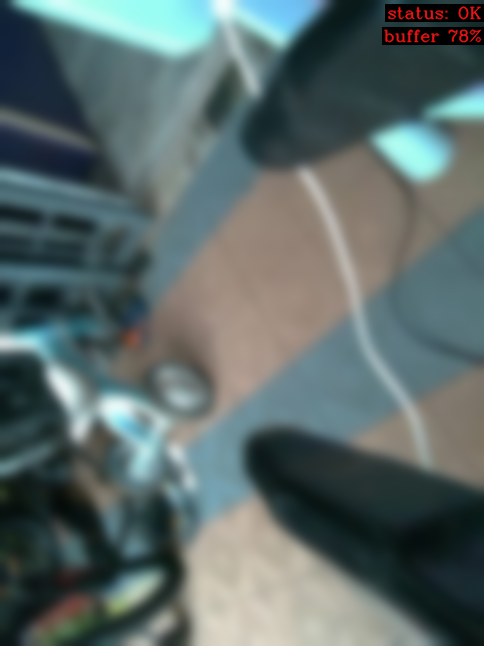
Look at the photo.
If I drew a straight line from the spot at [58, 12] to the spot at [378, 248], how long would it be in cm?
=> ~64.2 centimetres.
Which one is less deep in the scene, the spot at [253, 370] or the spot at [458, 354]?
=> The spot at [458, 354].
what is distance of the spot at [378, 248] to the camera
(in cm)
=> ~80.0 centimetres.
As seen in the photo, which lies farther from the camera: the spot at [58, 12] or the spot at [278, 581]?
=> The spot at [278, 581].
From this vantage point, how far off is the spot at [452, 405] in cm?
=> ~72.2 centimetres.
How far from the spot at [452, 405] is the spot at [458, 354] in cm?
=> ~8.9 centimetres.
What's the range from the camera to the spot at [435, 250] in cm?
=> ~73.1 centimetres.
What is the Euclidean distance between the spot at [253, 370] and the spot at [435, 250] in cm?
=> ~48.0 centimetres.
